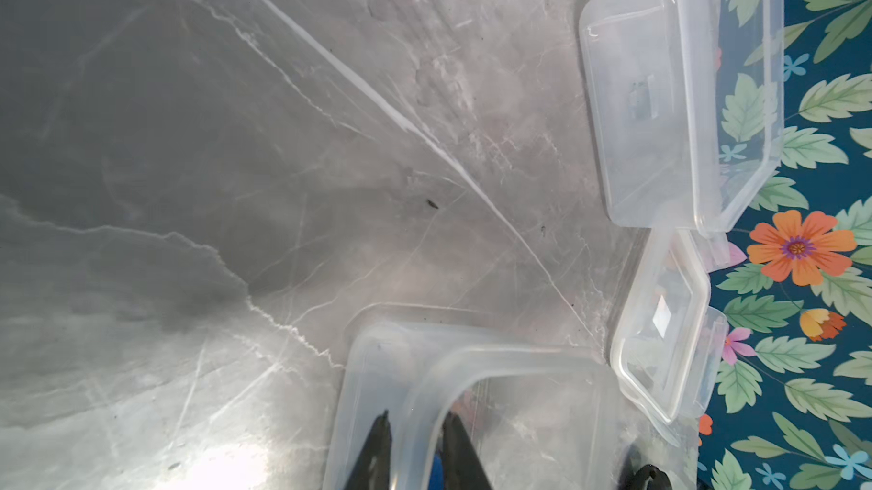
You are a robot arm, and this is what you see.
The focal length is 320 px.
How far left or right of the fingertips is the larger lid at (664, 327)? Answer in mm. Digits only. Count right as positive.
255
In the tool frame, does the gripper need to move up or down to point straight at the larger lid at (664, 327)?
down
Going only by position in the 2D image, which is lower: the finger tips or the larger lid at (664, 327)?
the finger tips
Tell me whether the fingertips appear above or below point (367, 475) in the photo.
above
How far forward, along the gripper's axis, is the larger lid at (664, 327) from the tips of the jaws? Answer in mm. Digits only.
204
